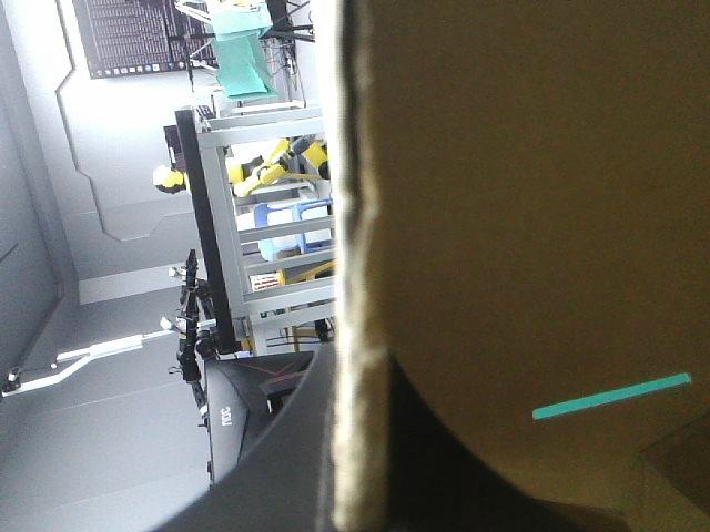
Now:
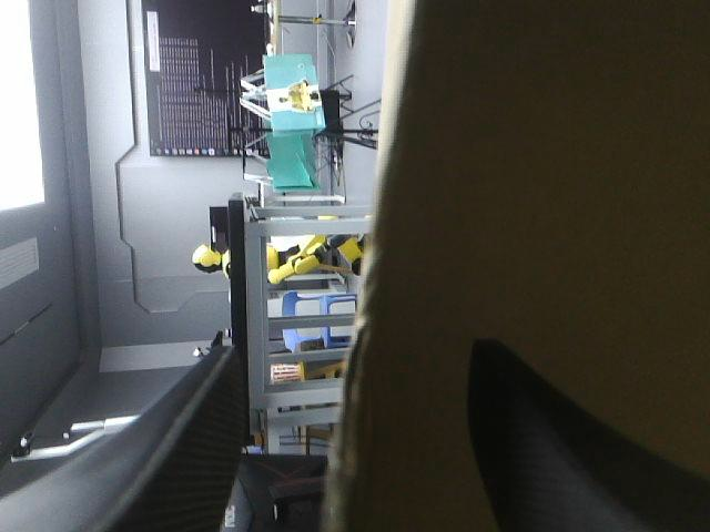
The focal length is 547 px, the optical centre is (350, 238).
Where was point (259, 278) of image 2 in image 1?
[221, 191]
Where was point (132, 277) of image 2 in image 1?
[96, 208]
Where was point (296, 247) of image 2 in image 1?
[260, 158]
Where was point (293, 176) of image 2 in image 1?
[246, 83]
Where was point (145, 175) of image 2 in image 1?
[89, 100]
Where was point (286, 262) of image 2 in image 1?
[251, 174]
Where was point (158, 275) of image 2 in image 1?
[122, 203]
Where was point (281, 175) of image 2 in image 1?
[233, 84]
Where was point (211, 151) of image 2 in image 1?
[155, 66]
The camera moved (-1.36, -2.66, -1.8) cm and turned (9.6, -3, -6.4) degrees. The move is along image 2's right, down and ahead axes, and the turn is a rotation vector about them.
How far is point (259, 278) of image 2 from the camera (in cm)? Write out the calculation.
Same point in image 1: (221, 191)
Lens distortion: small
With the camera's turn undone = (221, 191) rotated by (-9.6, 3, 6.4) degrees = (252, 270)
Parallax in y = 270 - 278 = -8 px, too small to triangulate
Estimated depth ≈ 153.5 cm
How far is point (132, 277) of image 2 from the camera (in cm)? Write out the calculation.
Same point in image 1: (96, 208)
Lens distortion: small
With the camera's turn undone = (96, 208) rotated by (-9.6, 3, 6.4) degrees = (130, 273)
Parallax in y = 273 - 277 = -4 px, too small to triangulate
Estimated depth ≈ 446.1 cm
